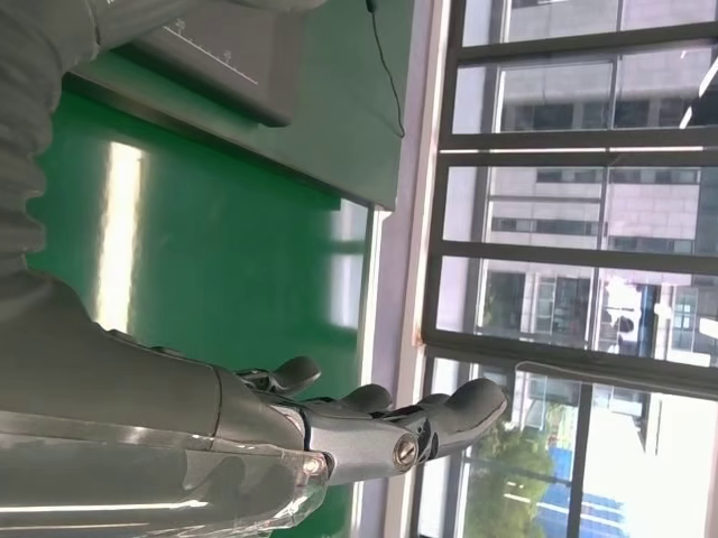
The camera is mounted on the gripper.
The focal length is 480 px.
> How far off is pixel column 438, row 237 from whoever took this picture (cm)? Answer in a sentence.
Pixel column 438, row 237 is at a depth of 292.3 cm.
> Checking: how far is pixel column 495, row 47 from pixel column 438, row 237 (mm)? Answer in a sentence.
In the real scene, pixel column 495, row 47 and pixel column 438, row 237 are separated by 1173 mm, point to point.
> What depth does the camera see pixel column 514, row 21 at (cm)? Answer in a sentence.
Along the camera's viewing axis, pixel column 514, row 21 is 281.4 cm out.
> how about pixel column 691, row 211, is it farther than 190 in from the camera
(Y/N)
N
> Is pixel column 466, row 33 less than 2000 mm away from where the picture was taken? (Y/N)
N
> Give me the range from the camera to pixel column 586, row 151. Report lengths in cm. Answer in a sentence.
Along the camera's viewing axis, pixel column 586, row 151 is 256.2 cm out.
